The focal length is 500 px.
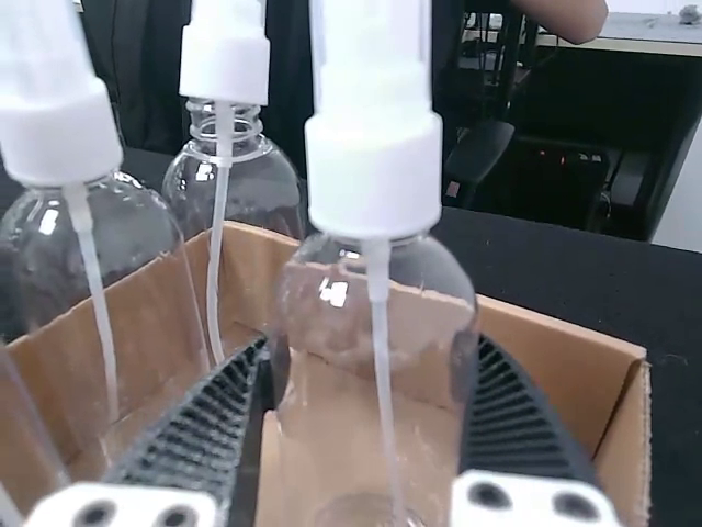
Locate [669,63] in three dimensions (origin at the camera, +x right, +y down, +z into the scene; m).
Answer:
(0.909, -0.547, 1.390)

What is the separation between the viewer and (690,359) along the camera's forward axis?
0.238 meters

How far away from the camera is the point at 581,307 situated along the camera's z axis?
0.267 metres

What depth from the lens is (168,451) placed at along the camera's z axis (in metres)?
0.088

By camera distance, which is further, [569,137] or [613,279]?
[569,137]

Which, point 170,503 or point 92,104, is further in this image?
point 92,104

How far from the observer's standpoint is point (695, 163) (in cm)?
148.1

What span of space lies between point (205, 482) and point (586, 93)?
5.618 feet

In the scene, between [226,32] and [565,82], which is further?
[565,82]

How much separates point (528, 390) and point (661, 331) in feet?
0.644

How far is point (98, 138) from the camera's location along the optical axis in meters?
0.104

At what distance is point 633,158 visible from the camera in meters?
1.641

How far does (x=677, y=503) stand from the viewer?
0.183 metres

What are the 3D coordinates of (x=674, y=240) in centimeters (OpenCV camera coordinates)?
(106.6, -5.9, 161.5)

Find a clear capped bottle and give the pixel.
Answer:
[373,298]

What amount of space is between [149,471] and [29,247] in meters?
0.059

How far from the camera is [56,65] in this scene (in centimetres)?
9.5

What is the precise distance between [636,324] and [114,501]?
0.258m
